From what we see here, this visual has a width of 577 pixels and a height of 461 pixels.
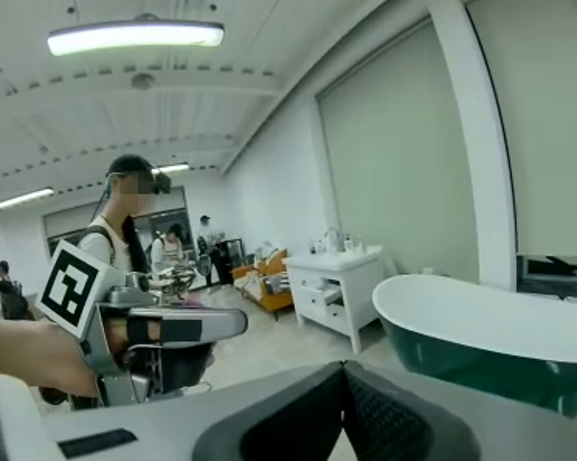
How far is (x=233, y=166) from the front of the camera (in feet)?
16.981

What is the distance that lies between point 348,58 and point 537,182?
6.120 feet

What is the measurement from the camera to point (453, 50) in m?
1.051

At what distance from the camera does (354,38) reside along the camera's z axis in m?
1.712

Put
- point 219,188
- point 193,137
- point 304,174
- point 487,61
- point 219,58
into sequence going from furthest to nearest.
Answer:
point 219,188 → point 193,137 → point 304,174 → point 219,58 → point 487,61

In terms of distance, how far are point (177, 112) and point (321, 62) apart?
1.988 meters

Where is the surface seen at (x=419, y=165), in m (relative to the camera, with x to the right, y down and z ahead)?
(0.978, -0.522, 1.578)

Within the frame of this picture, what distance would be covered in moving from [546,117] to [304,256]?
2265 millimetres

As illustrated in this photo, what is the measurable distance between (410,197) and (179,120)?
3227 mm

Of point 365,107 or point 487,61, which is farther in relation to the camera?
point 365,107

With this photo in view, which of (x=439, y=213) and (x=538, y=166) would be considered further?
(x=439, y=213)

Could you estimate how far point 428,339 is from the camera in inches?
31.82

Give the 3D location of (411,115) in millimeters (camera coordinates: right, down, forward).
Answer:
(910, -919, 1557)

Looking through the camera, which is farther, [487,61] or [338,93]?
[338,93]

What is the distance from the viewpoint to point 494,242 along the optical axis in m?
1.049

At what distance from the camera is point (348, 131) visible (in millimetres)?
2212

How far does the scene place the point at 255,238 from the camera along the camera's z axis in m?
4.659

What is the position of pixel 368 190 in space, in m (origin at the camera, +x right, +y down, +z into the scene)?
(0.736, -0.390, 2.098)

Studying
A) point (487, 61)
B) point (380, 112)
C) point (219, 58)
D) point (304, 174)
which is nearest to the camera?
point (487, 61)

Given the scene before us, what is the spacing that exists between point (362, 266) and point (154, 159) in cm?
389.9

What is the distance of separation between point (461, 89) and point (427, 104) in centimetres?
35.4

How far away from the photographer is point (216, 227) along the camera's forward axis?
5459 millimetres

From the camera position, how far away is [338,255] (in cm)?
206.7
